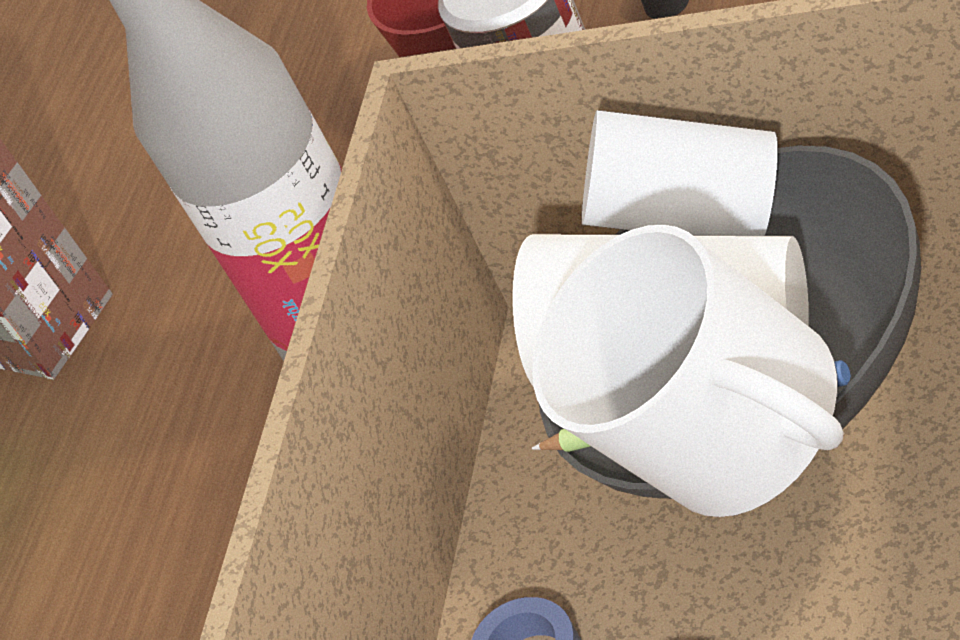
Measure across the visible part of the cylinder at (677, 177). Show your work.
True span ~ 7.9 cm
Edge pixels: (587, 167), (773, 189)
Span in the image = sqrt((773 - 587)**2 + (189 - 167)**2) = 187 px
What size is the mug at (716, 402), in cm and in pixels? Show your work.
True span ~ 11.3 cm
Edge pixels: (565, 283), (802, 469)
Span in the image = sqrt((802 - 565)**2 + (469 - 283)**2) = 301 px
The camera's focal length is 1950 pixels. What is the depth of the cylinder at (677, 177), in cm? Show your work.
Distance = focal length * true span / span in the image = 1950 * 7.9 / 187 = 82.4 cm
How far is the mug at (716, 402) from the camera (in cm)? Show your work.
Distance = focal length * true span / span in the image = 1950 * 11.3 / 301 = 73.2 cm
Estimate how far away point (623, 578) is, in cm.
87.6
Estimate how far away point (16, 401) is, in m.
1.104
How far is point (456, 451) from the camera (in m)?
0.931
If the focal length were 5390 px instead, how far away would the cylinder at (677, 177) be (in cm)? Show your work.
Distance = focal length * true span / span in the image = 5390 * 7.9 / 187 = 227.7 cm
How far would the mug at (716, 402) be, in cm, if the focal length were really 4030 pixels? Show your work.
Distance = focal length * true span / span in the image = 4030 * 11.3 / 301 = 151.3 cm
